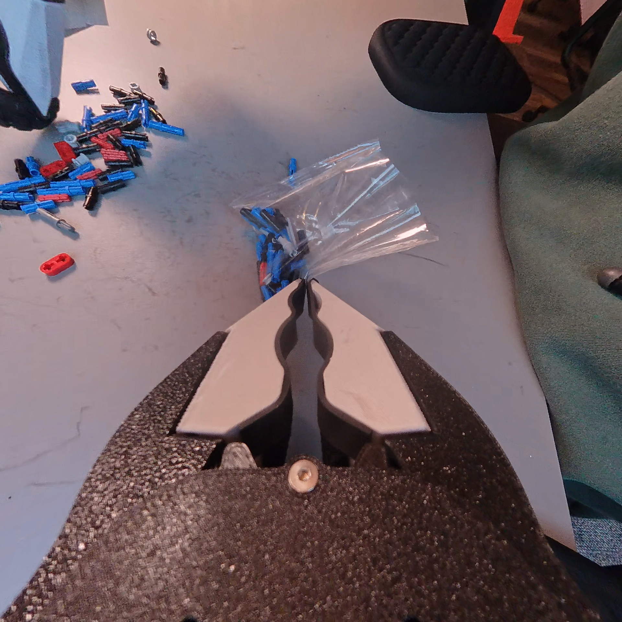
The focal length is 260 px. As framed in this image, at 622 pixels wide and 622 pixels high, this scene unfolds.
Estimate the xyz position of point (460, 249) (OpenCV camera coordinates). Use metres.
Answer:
(0.122, -0.050, 0.213)

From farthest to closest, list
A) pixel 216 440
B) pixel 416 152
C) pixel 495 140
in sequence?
pixel 495 140, pixel 416 152, pixel 216 440

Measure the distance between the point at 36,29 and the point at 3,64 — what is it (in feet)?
0.13

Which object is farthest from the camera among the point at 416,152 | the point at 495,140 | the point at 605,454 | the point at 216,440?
the point at 495,140

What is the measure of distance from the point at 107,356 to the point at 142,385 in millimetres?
25

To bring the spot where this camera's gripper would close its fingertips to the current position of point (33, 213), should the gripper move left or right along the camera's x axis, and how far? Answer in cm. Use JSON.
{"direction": "left", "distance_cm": 17.2}

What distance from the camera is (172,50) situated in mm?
235

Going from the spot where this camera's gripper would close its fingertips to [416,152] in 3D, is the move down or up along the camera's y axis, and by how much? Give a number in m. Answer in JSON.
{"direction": "up", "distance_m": 0.135}

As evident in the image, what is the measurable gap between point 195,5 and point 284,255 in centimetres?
31.0

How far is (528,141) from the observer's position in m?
0.23

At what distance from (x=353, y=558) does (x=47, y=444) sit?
15.7 cm

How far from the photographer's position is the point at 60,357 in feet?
0.45

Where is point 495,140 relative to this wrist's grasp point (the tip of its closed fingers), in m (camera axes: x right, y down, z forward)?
(0.201, -0.172, 0.132)

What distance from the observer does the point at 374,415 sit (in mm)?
68

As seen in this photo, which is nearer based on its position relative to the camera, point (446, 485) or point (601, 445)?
point (446, 485)

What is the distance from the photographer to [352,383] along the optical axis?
0.253ft

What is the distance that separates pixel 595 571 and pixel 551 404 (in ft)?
0.27

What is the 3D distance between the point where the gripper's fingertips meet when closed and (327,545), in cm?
12.2

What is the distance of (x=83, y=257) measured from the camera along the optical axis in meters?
0.16

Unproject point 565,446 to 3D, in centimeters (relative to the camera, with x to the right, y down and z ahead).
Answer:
(16.3, 8.7, 16.7)

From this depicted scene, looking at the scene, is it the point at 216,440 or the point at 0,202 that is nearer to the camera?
the point at 216,440

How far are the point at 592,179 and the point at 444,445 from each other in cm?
24.6

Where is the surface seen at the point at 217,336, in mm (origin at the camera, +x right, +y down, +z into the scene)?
(-34, 9, 95)

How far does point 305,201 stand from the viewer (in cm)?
19.8

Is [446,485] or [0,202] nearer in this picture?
[446,485]

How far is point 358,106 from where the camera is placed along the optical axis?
25.4 centimetres

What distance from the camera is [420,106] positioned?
26.6 centimetres
